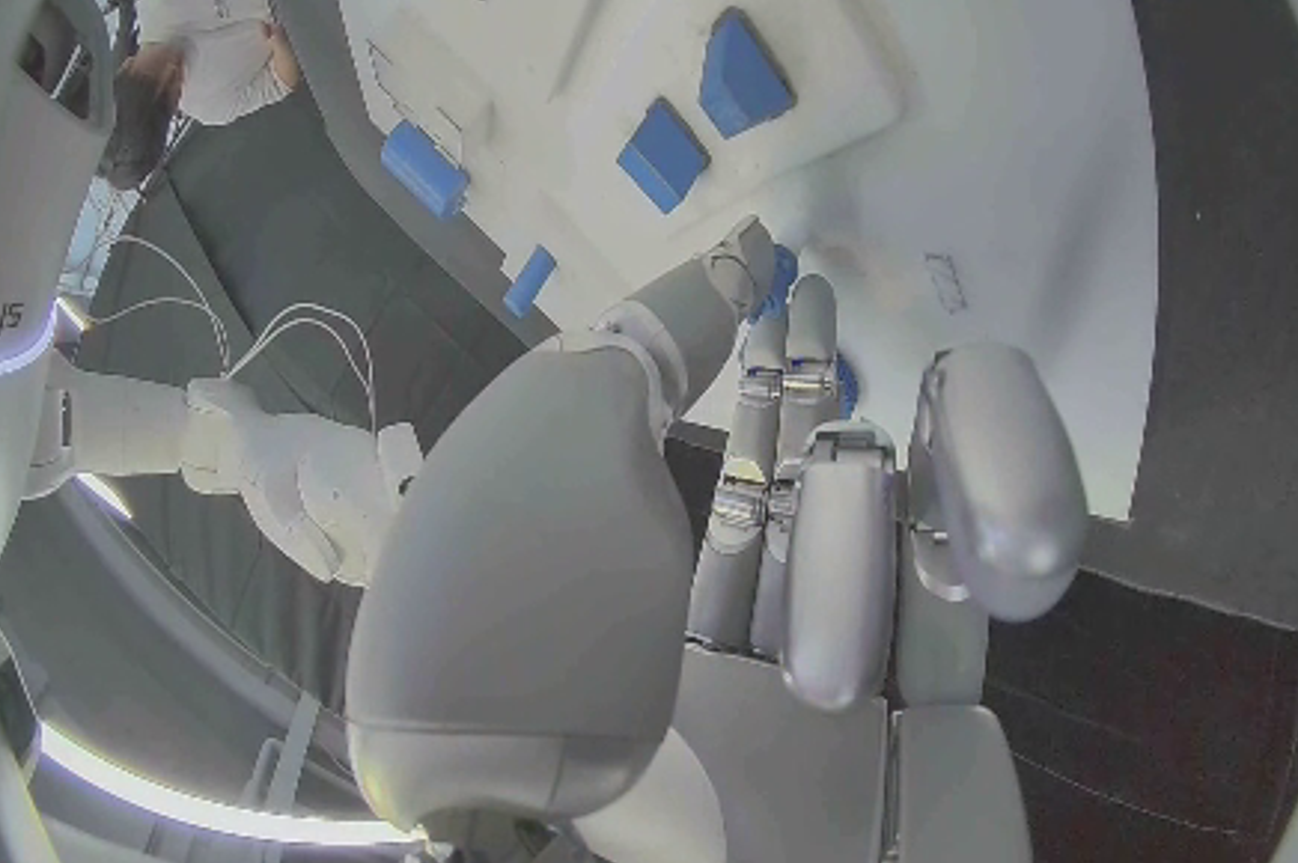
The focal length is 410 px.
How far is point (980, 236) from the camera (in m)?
0.083
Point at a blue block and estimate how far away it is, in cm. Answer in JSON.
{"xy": [742, 87], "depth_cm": 7.5}
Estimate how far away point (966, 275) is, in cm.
9.4
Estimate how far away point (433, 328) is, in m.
1.157
